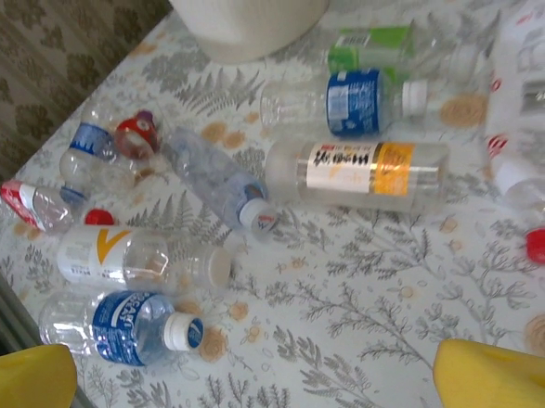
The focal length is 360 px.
Which way should the camera pan to push the blue-labelled bottle at pixel (127, 326) further from the centre of the view, right or left?
=> Right.
If the red cap at pixel (97, 217) were slid right in the camera's view with the gripper held still, would the two get closer?
=> Yes.
First claim: the red cap at pixel (97, 217) is nearer the camera than the blue-labelled bottle at pixel (127, 326). Second claim: the blue-labelled bottle at pixel (127, 326) is nearer the camera than the red cap at pixel (97, 217). Which is true, the first claim or the second claim?
=> The second claim.
If the blue-labelled bottle at pixel (127, 326) were pushed directly toward the centre of the photo, which way would it move in the image, right or left?
=> Right.
